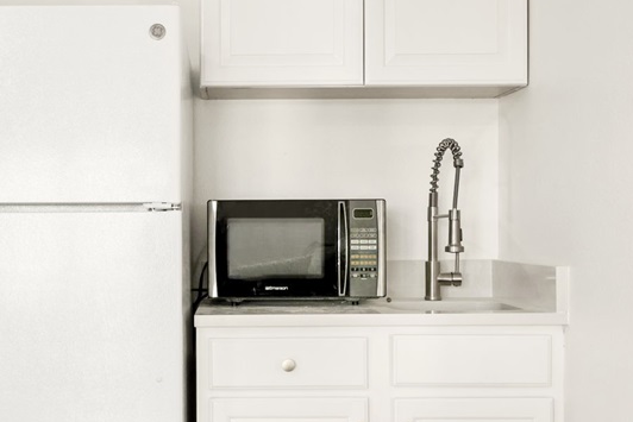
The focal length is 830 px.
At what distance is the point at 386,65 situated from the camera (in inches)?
94.9

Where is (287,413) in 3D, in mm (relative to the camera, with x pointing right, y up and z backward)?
(-77, -514, -2112)

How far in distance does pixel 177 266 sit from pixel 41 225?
34cm

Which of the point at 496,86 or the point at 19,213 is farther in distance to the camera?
the point at 496,86

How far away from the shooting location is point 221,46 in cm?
235

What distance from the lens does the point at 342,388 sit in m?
2.13

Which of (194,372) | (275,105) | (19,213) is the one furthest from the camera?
(275,105)

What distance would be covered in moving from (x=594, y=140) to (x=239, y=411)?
108cm

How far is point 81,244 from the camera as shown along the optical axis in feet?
6.28

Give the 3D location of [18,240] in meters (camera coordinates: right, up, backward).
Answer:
(-0.70, -0.07, -1.90)

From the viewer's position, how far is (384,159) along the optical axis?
2724mm

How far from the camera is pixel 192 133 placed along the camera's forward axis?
2.50 m

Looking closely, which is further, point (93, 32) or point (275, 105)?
point (275, 105)

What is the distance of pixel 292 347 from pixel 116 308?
0.47 metres

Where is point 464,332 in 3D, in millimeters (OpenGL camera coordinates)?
(373, -310, -2166)

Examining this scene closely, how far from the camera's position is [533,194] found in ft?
7.97

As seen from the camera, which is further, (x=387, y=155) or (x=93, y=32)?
(x=387, y=155)

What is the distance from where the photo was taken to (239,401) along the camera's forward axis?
82.7 inches

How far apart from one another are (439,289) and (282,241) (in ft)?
1.75

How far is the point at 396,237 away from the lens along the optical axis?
8.93ft

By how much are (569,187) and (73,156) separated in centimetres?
123

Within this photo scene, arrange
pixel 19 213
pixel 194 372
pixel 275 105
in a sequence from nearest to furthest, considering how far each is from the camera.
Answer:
pixel 19 213 → pixel 194 372 → pixel 275 105

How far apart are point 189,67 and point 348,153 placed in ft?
2.00
